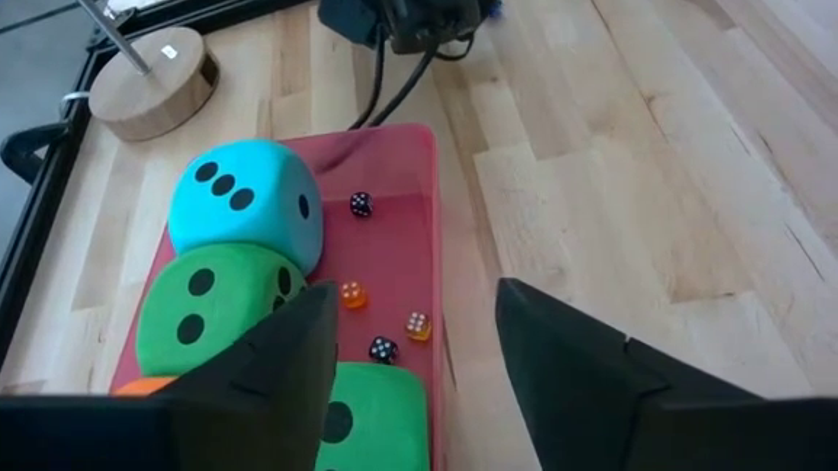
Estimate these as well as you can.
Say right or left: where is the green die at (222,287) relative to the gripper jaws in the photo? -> left
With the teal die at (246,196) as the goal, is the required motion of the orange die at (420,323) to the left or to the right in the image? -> left
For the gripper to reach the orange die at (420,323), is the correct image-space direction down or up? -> down
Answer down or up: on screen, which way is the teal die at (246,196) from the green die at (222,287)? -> up
